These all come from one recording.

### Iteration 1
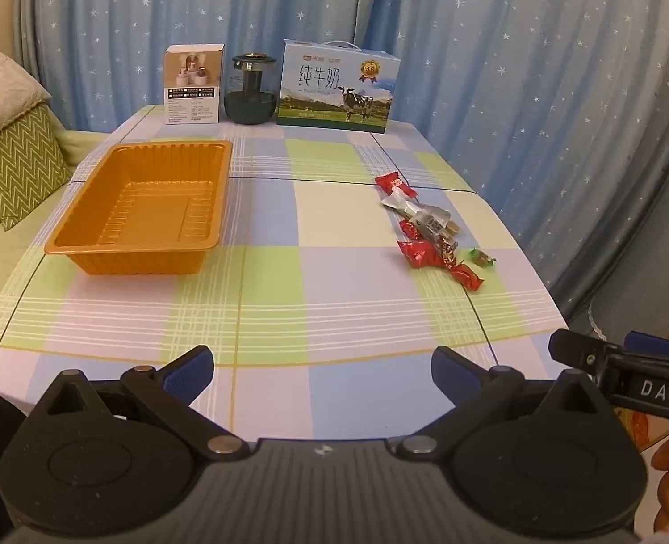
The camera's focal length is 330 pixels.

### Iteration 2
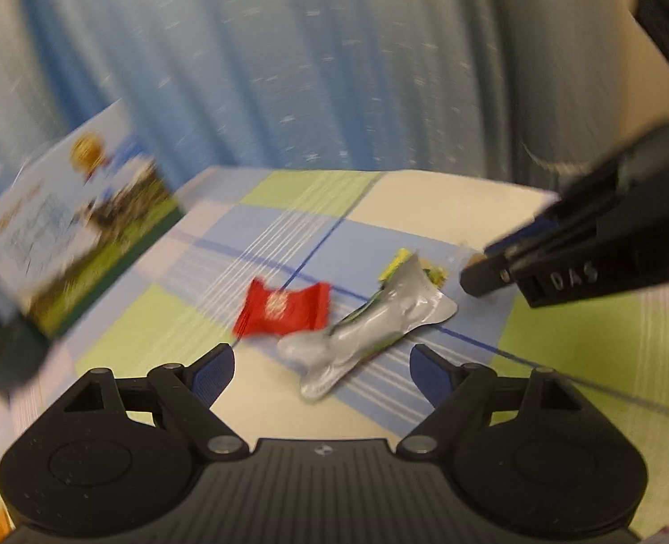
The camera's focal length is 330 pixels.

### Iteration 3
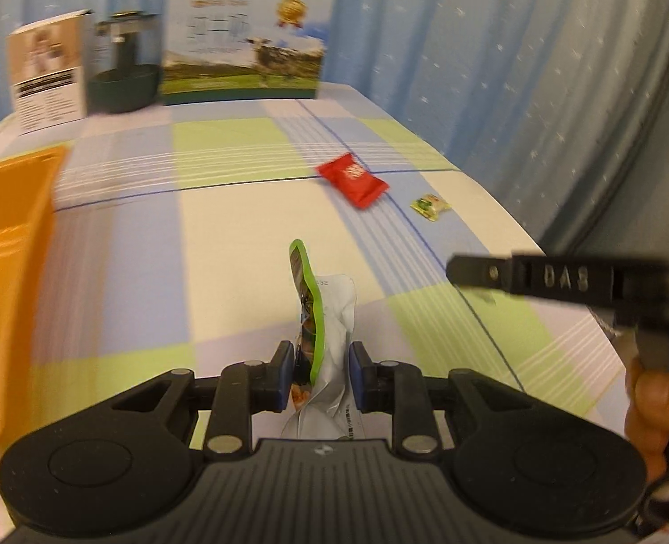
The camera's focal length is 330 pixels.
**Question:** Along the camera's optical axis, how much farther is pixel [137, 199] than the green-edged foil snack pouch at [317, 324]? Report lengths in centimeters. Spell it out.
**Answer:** Fifteen centimetres.

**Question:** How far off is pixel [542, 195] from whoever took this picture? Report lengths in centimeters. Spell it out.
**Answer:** Ninety-four centimetres.

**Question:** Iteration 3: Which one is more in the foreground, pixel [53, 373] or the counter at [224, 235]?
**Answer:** Pixel [53, 373].

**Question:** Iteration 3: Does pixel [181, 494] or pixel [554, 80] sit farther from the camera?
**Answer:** Pixel [554, 80].

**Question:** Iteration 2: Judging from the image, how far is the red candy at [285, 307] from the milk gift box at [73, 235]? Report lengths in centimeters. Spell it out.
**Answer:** Thirty-three centimetres.

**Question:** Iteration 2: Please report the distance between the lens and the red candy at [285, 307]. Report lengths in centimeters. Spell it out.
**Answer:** Twenty-three centimetres.

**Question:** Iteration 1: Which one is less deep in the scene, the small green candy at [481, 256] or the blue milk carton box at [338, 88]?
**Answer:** The small green candy.

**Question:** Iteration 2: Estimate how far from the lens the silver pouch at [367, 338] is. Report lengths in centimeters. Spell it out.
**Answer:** Twenty centimetres.

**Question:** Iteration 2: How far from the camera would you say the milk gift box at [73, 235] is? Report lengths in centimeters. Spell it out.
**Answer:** Thirty-three centimetres.

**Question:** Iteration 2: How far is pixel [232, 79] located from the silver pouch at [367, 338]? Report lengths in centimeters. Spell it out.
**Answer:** Sixty-two centimetres.

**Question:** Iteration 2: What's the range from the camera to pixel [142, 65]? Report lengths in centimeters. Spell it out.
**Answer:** Forty-six centimetres.

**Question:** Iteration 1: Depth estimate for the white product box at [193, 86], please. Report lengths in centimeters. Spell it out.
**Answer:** Sixty-two centimetres.

